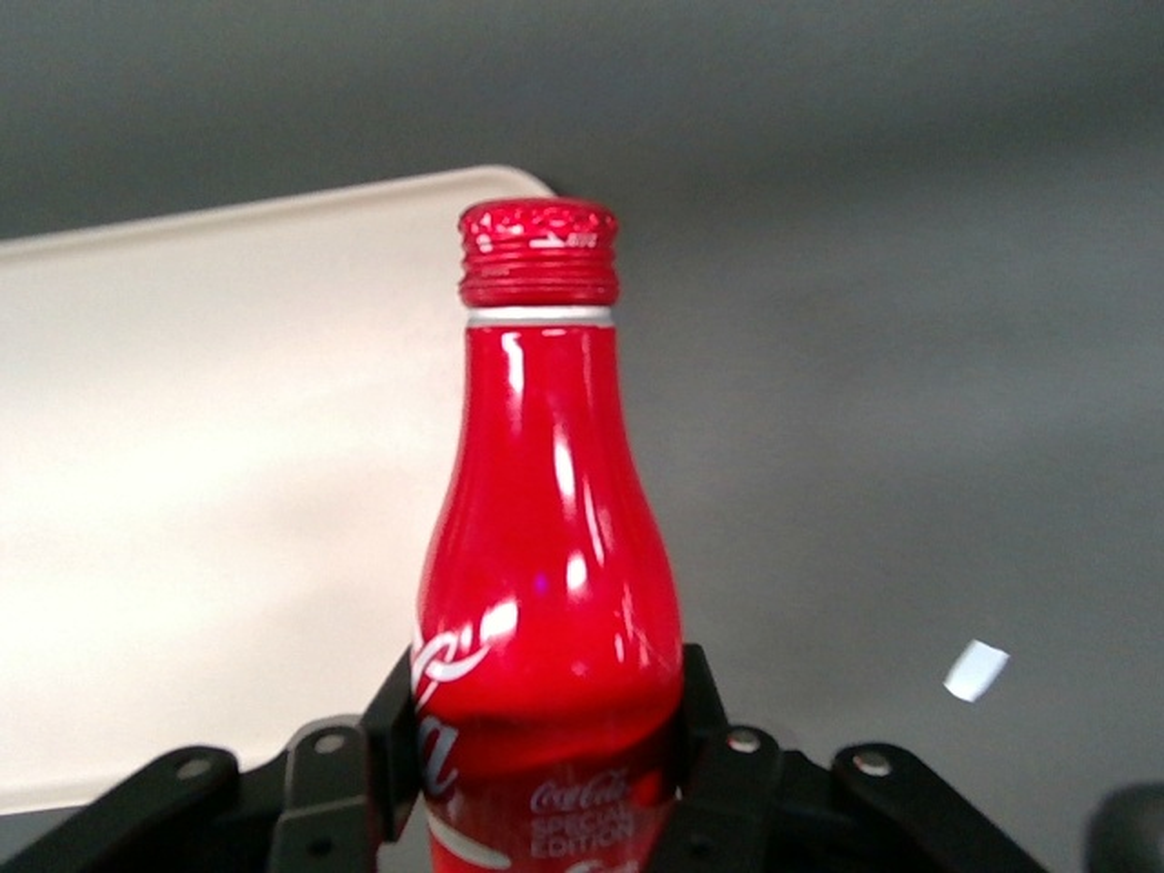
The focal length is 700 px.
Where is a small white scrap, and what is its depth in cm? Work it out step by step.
Position in the image: (979, 664)
Endpoints: (957, 697), (991, 647)
Span in pixels = √((991 - 957)² + (697 - 647)²) = 60 px
Physical span ≈ 2.9 cm
Depth = focal length · physical span / span in pixels = 700 · 2.9 / 60 = 33.8 cm
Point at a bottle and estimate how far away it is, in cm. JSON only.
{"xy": [548, 650], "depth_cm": 11.8}
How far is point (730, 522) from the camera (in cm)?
32.3
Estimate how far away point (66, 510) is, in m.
0.326
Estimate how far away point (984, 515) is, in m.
0.321
